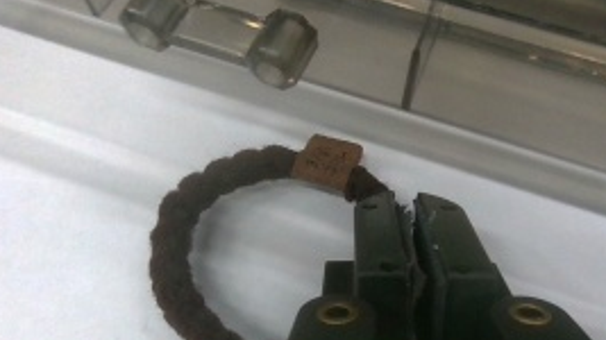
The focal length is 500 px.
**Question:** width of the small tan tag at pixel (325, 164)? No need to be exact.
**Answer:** Somewhere near 1 cm.

